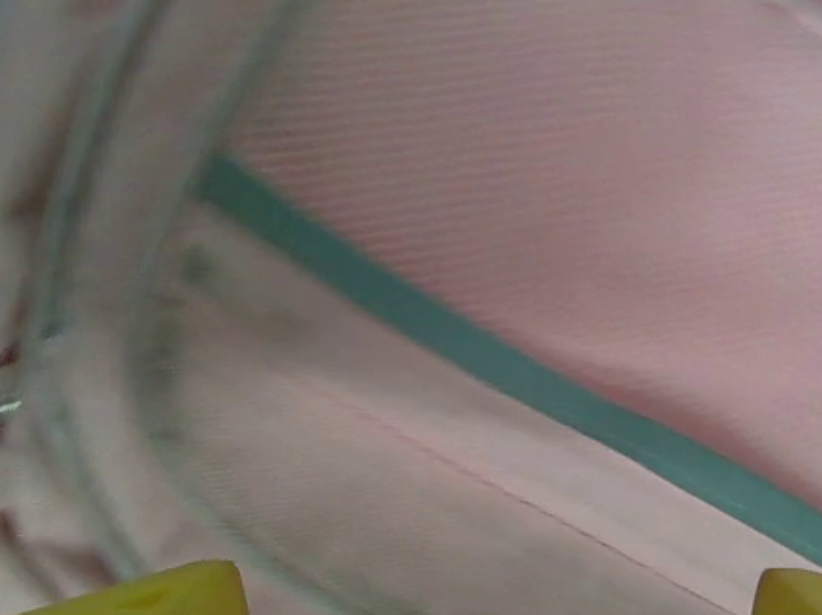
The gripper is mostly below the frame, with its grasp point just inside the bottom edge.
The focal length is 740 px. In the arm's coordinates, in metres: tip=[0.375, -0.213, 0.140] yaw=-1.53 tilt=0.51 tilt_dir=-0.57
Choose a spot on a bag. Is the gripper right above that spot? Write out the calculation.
Bag: pixel (456, 254)
Spot straight below the gripper: (412, 497)
Error right in the picture ≈ 0.008 m
Error up in the picture ≈ 0.048 m
Picture right, in the arm's axes = (cos(yaw), sin(yaw)) = (cos(-1.53), sin(-1.53)) = (0.041, -0.999)
Picture up, in the arm's axes = (-sin(yaw), cos(yaw)) = (0.999, 0.041)
Move = error right × picture right + error up × picture up = 0.008 × (0.041, -0.999) + 0.048 × (0.999, 0.041) = (0.048, -0.006) m
Goal = tip + move = (0.375, -0.213) + (0.048, -0.006) = (0.423, -0.219) m
Length of the move = √(0.048² + (-0.006)²) = 0.048 m
Lined up (within 0.02 m)? 0.048 ≥ 0.02, so no
